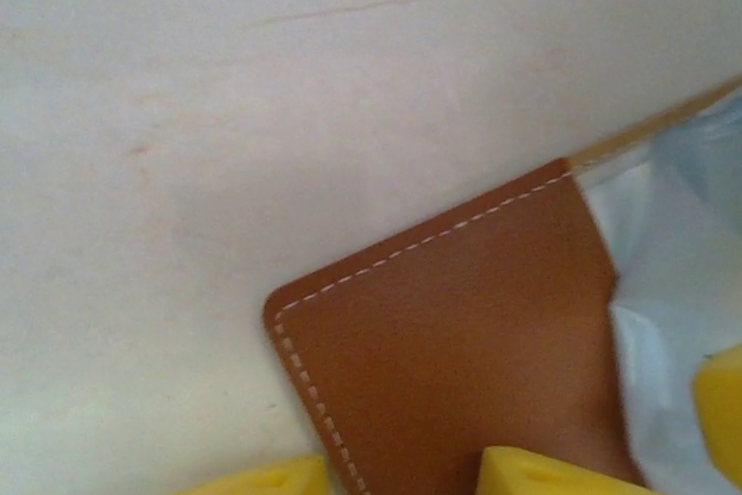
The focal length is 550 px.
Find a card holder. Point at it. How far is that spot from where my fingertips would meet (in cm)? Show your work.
Where the fingertips would meet: at (403, 473), depth ≈ 9.4 cm
Card holder: at (454, 340), depth ≈ 9.5 cm
Ahead = object depth - fingertip depth = 9.5 - 9.4 = 0.1 cm
Right of the fingertips ≈ 0.9 cm
Down from the fingertips ≈ -2.3 cm
Total distance = √(ahead² + right² + down²) = √(0.1² + 0.9² + (-2.3)²) = 2.5 cm
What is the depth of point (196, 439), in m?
0.088
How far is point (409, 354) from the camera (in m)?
0.093
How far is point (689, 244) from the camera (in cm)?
9.9
